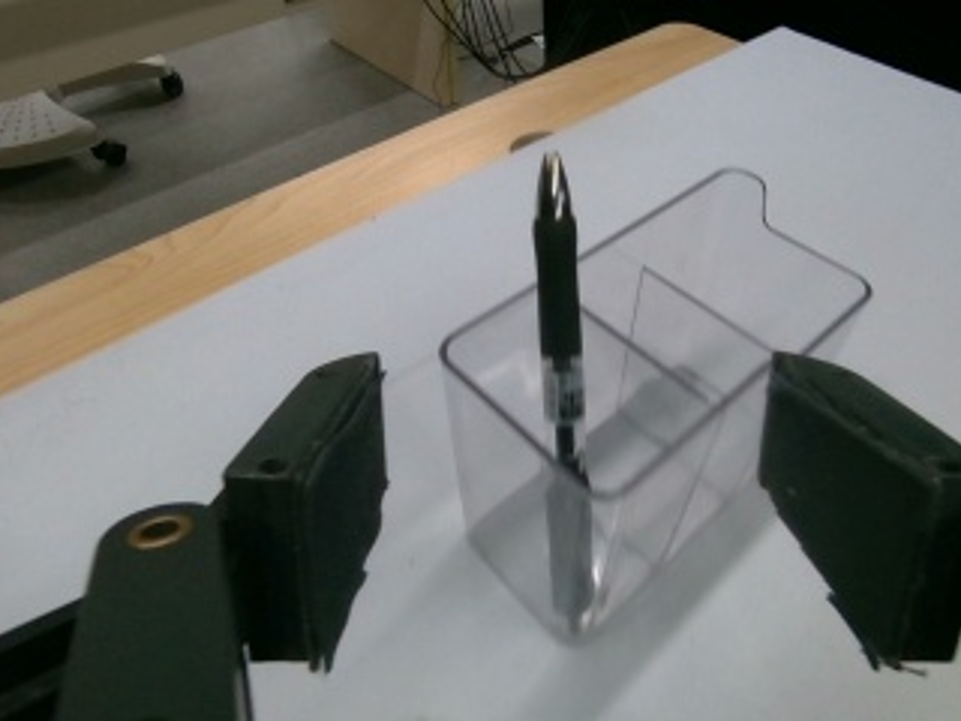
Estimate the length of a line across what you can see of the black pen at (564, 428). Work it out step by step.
Physical span ≈ 14.5 cm
Opposite edges: (550, 154), (575, 631)
Span in pixels = sqrt((575 - 550)^2 + (631 - 154)^2) = 478 px
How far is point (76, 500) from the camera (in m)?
0.252
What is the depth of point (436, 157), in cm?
44.9
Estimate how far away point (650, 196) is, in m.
0.383
